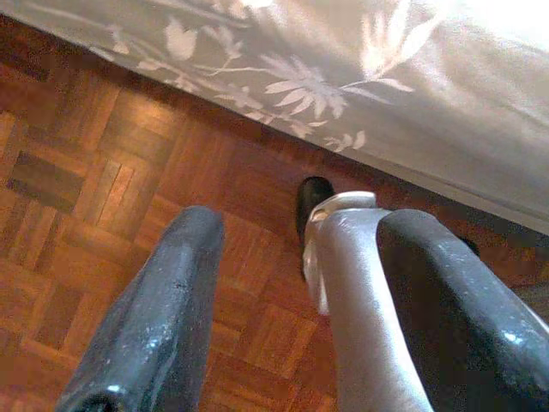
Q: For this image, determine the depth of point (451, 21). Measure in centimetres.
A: I'd estimate 21.1 centimetres.
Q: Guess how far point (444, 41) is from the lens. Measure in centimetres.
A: Maybe 21.7 centimetres.
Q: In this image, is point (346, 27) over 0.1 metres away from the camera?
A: yes
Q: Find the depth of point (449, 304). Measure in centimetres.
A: Approximately 6.5 centimetres.
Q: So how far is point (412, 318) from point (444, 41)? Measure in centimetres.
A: Roughly 20.2 centimetres.
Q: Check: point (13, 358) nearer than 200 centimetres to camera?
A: yes
